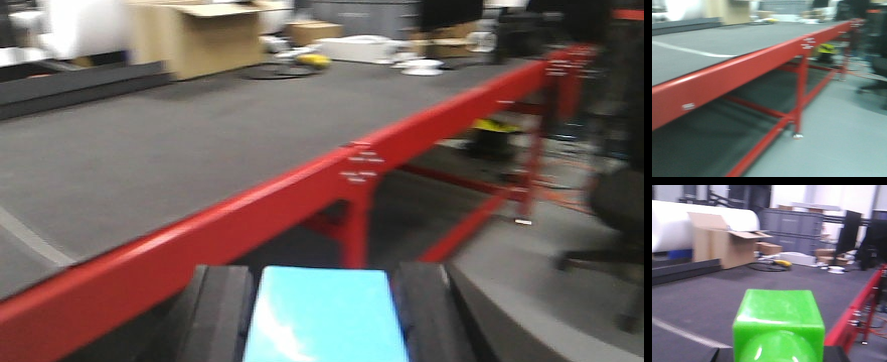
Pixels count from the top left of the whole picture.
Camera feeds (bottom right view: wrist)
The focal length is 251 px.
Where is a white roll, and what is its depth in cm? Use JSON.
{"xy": [661, 224], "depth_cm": 158.8}
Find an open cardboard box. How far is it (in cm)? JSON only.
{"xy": [718, 244], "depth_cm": 158.3}
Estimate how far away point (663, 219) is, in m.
1.588
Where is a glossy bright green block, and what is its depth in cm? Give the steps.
Pixel: (779, 318)
Edges: (734, 356), (822, 357)
Size in the image = sqrt((822 - 734)**2 + (357 - 356)**2) = 88 px
Physical size ~ 3.3 cm
Depth = focal length * physical size / size in the image = 251 * 3.3 / 88 = 9.4 cm
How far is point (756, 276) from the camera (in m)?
1.553
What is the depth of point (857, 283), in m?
1.594
